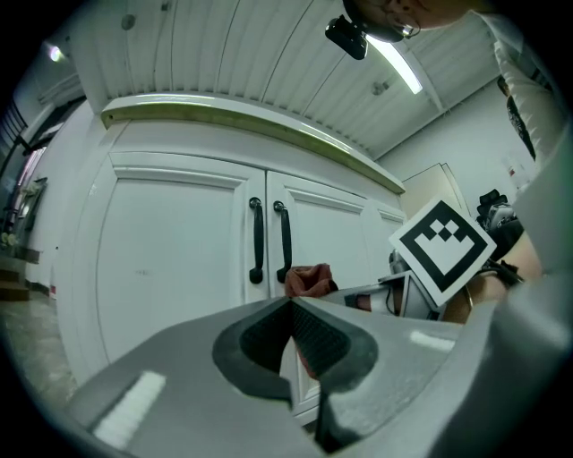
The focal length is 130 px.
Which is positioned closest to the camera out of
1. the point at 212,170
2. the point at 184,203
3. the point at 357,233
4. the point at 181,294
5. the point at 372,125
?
the point at 181,294

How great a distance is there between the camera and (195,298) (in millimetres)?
134

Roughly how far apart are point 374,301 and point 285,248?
0.385 ft

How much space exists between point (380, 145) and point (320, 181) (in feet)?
11.327

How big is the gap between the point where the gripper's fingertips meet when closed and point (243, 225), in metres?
0.117

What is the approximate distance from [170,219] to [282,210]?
6.08 inches

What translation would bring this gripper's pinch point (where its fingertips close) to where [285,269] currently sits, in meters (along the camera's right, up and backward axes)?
(-0.011, 0.001, -0.063)

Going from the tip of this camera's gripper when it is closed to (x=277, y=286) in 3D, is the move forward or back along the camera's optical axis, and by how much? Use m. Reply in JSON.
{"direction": "forward", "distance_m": 0.068}

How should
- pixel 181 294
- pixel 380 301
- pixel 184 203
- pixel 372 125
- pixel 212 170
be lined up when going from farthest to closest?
pixel 372 125
pixel 212 170
pixel 184 203
pixel 181 294
pixel 380 301

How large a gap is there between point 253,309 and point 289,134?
12.37 inches

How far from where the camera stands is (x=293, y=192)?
0.237m

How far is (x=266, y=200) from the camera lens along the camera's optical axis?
0.213 metres

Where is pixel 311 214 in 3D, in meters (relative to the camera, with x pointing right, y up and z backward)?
(0.044, 0.030, -0.248)

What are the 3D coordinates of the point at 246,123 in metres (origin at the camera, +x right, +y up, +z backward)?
(-0.080, 0.210, -0.220)

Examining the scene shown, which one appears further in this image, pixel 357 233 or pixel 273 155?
pixel 357 233

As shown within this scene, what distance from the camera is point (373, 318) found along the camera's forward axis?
0.063 meters

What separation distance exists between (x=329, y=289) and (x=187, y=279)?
169 millimetres

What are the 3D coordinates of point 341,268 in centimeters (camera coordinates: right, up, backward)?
(10.4, -7.4, -24.2)

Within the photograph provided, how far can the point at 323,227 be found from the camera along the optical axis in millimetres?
251

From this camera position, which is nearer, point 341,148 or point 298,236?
point 298,236

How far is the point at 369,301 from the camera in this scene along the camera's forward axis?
0.106 meters

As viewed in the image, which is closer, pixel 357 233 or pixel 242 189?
pixel 242 189

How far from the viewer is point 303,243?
22.1 cm

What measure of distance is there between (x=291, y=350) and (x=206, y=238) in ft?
0.651

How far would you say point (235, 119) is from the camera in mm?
207

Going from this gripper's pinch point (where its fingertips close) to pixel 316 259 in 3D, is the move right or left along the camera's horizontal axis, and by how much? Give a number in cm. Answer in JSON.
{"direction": "right", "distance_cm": 4.2}

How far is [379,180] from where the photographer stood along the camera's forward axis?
1.368 ft
